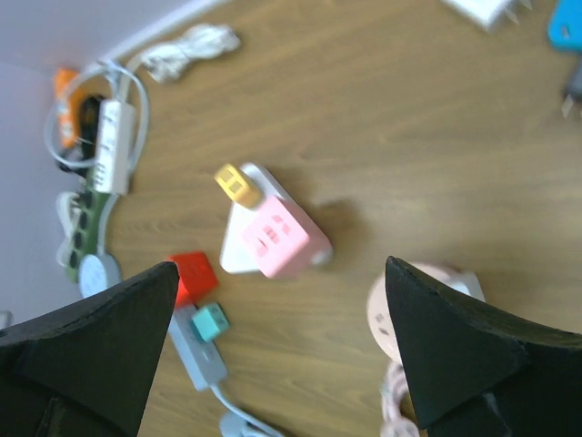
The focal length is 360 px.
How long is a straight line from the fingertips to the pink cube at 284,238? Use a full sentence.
The Euclidean distance from the gripper fingertips to the pink cube at 284,238 is 18.8 centimeters.
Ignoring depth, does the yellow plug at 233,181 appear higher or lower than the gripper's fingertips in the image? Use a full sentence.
In the image, the yellow plug at 233,181 appears higher than the gripper's fingertips.
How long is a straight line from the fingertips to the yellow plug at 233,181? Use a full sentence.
The Euclidean distance from the gripper fingertips to the yellow plug at 233,181 is 25.4 centimeters.
